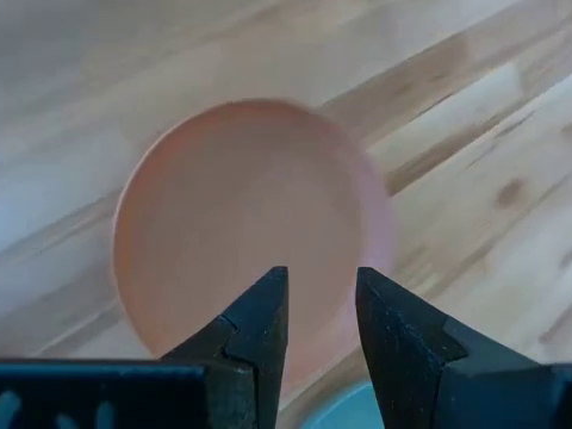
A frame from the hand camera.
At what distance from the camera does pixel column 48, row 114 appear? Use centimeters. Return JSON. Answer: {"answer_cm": 20.9}
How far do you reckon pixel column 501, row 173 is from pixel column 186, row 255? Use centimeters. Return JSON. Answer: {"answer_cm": 28.9}
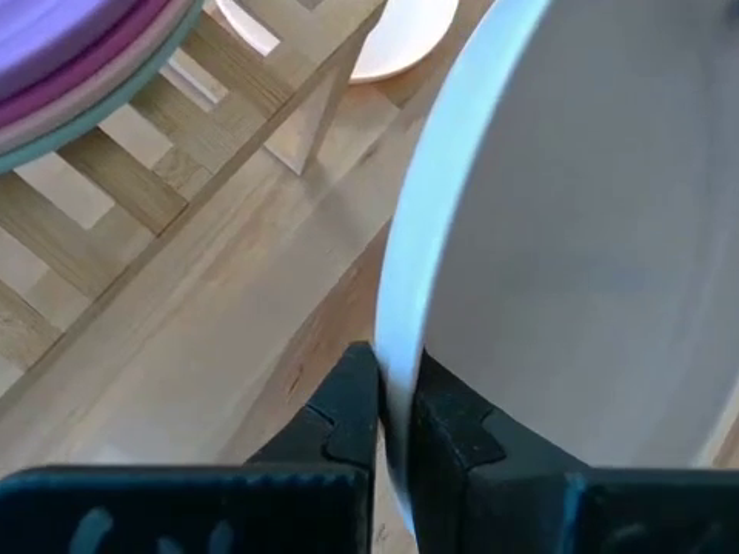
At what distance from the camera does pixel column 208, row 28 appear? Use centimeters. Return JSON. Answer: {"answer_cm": 16.8}
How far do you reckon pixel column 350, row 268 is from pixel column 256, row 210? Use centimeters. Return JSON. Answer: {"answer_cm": 7.5}
